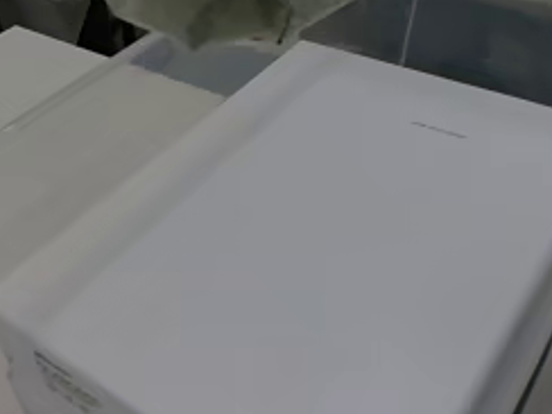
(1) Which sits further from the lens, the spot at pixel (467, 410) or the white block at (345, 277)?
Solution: white block at (345, 277)
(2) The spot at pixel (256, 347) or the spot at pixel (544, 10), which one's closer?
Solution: spot at pixel (256, 347)
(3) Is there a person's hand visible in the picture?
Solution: No, none is visible.
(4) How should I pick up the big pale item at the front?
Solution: Hold it by opposite sides with a gentle, even grip so it doesn't get dented or dropped.
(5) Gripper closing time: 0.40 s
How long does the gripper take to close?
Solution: 0.40 s
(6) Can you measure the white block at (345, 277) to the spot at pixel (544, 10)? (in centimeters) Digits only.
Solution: 21.1
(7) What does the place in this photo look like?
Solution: It looks like a cluttered indoor spot with pale, box-like items packed close together.
